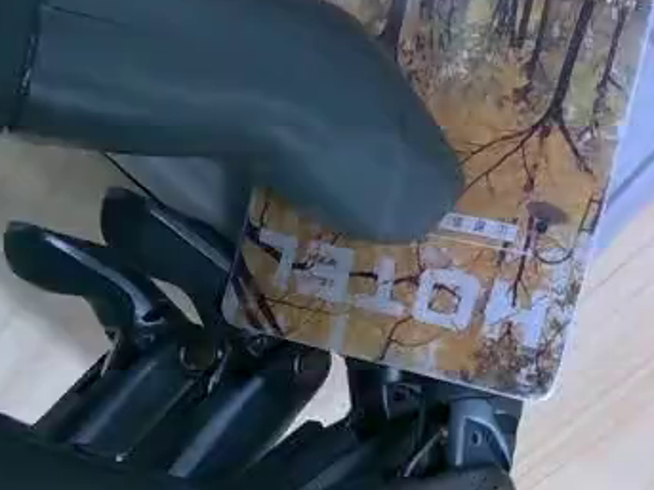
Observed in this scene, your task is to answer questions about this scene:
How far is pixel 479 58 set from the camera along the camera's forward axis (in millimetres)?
122

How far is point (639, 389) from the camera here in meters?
0.174

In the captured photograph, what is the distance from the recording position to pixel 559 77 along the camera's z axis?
0.117m

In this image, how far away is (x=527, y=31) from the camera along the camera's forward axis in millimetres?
119

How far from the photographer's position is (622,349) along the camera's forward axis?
0.563 feet

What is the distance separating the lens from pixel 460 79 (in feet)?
0.402

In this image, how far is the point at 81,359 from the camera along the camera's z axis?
0.178 metres

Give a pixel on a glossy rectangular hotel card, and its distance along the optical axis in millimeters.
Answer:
(471,100), 122 millimeters

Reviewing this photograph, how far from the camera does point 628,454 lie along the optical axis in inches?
7.06
